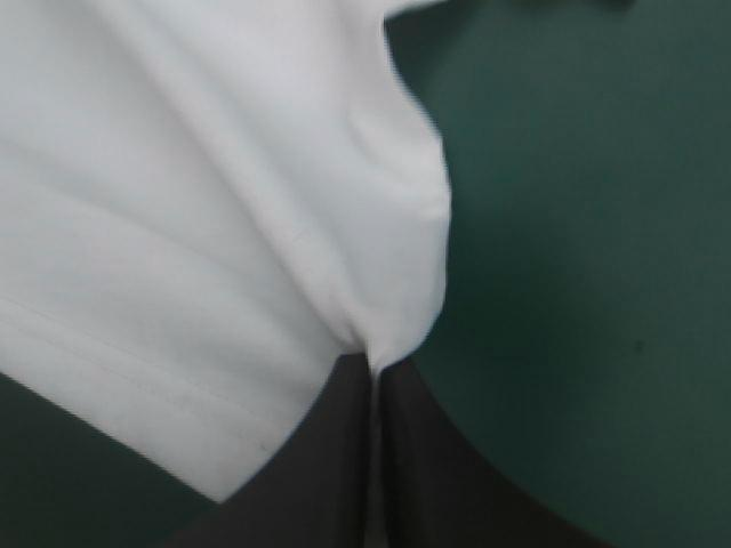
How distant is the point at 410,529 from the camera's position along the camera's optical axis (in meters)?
0.06

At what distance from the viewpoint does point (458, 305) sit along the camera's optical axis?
0.666 feet

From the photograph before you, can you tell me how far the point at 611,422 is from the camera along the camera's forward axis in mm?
193

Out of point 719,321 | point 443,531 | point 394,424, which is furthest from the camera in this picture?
point 719,321

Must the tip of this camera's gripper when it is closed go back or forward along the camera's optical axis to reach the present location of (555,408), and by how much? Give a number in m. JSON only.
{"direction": "forward", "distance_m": 0.075}

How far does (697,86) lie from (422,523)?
0.18 m

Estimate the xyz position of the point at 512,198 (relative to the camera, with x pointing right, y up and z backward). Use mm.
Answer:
(52, 17, -199)

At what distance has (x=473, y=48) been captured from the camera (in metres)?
0.20

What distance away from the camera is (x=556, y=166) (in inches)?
7.70

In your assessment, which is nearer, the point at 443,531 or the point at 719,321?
the point at 443,531

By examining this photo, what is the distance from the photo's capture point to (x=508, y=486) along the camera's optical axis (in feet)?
0.24

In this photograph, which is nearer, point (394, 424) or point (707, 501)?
point (394, 424)

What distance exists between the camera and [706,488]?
0.19m

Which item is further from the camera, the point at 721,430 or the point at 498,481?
the point at 721,430

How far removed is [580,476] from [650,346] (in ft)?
0.17

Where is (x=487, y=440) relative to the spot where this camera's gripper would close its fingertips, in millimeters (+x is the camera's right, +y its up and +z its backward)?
(43, -37, -80)

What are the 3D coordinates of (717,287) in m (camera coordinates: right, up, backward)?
(0.114, -0.013, -0.184)

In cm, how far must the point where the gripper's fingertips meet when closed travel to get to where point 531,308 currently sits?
9.6

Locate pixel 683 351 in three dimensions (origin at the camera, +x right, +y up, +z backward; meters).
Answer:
(0.105, -0.034, -0.187)

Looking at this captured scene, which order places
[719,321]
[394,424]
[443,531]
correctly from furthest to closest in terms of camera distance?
[719,321], [394,424], [443,531]

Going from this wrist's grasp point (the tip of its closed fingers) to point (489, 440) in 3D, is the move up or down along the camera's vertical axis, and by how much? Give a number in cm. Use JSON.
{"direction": "down", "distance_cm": 3.7}

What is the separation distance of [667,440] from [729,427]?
0.064 feet

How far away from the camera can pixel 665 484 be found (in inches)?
7.45

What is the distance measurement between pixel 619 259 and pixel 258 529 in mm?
164

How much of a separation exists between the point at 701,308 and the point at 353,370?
0.447 feet

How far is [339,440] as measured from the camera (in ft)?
0.28

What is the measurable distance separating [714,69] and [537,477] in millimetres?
150
